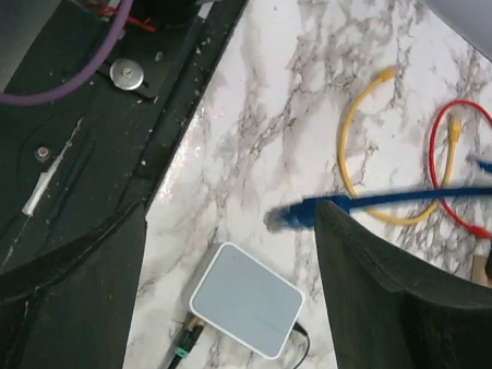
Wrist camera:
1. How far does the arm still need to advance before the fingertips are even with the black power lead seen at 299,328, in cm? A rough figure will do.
6 cm
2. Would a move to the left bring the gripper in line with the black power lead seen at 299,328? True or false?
False
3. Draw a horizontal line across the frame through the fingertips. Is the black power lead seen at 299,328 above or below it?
Below
